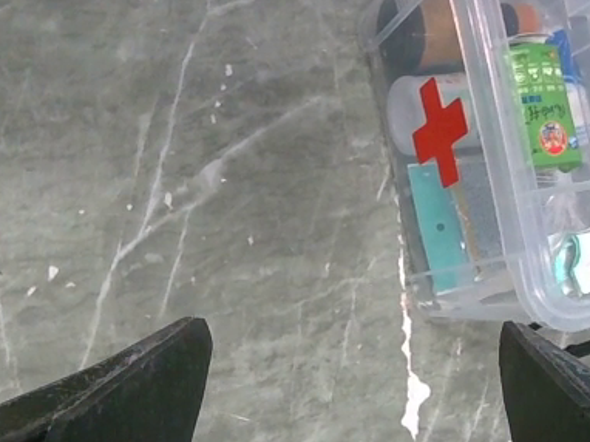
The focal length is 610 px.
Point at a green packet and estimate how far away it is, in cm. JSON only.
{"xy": [541, 87], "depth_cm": 27.0}
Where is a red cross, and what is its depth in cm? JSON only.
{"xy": [445, 125], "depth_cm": 31.4}
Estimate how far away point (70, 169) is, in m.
0.31
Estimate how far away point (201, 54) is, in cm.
33.8
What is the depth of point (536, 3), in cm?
37.7
